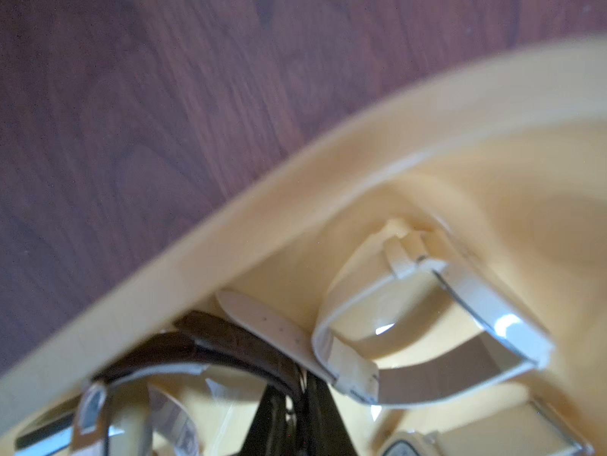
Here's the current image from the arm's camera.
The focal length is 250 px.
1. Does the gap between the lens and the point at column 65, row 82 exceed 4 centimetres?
yes
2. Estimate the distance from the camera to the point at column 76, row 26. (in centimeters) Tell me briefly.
It's 7.9 centimetres away.
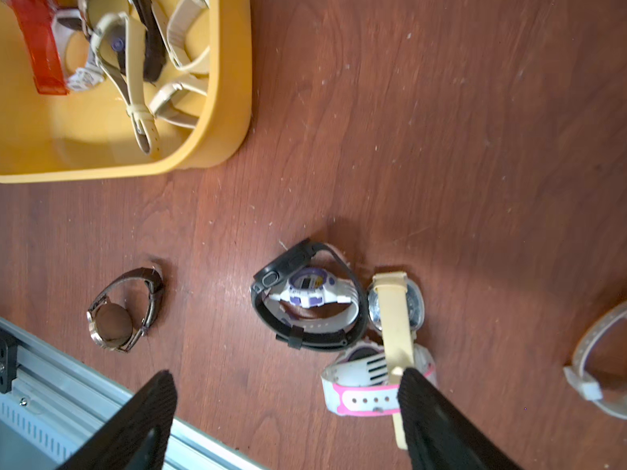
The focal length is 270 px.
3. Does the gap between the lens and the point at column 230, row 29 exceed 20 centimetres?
no
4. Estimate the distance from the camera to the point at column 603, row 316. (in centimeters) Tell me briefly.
It's 15.9 centimetres away.
